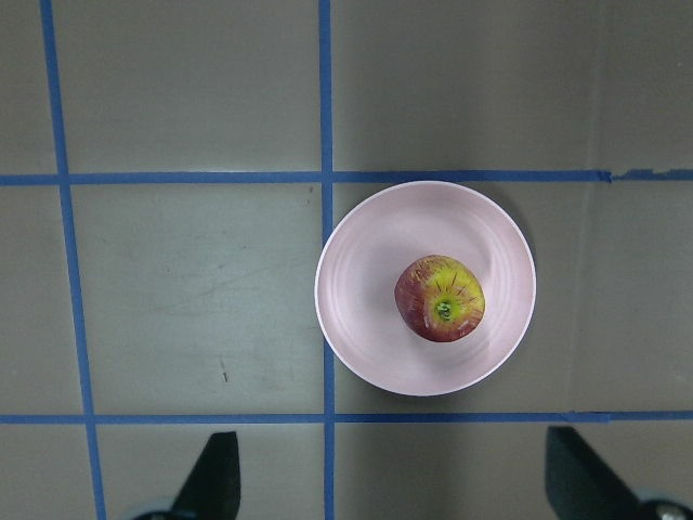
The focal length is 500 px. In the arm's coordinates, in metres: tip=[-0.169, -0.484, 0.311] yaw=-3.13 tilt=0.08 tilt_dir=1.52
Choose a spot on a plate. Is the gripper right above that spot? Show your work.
Plate: pixel (413, 221)
Going straight down, the gripper lands at: (364, 260)
Error right in the picture: about 0.044 m
Error up in the picture: about 0.035 m
Picture right, in the arm's axes = (cos(yaw), sin(yaw)) = (cos(-3.13), sin(-3.13)) = (-1.000, -0.012)
Picture up, in the arm's axes = (-sin(yaw), cos(yaw)) = (0.012, -1.000)
Move = error right * picture right + error up * picture up = 0.044 * (-1.000, -0.012) + 0.035 * (0.012, -1.000) = (-0.044, -0.036) m
Target = tip + move = (-0.169, -0.484) + (-0.044, -0.036) = (-0.213, -0.520) m
Distance to move = sqrt((-0.044)^2 + (-0.036)^2) = 0.057 m
Lined up (within 0.02 m)? 0.057 >= 0.02, so no
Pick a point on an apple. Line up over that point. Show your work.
Apple: pixel (439, 295)
Going straight down, the gripper lands at: (364, 260)
Error right in the picture: about 0.059 m
Error up in the picture: about -0.016 m
Picture right, in the arm's axes = (cos(yaw), sin(yaw)) = (cos(-3.13), sin(-3.13)) = (-1.000, -0.012)
Picture up, in the arm's axes = (-sin(yaw), cos(yaw)) = (0.012, -1.000)
Move = error right * picture right + error up * picture up = 0.059 * (-1.000, -0.012) + (-0.016) * (0.012, -1.000) = (-0.059, 0.015) m
Target = tip + move = (-0.169, -0.484) + (-0.059, 0.015) = (-0.228, -0.469) m
Distance to move = sqrt((-0.059)^2 + 0.015^2) = 0.061 m
Lined up before moving (within 0.02 m)? 0.061 >= 0.02, so no
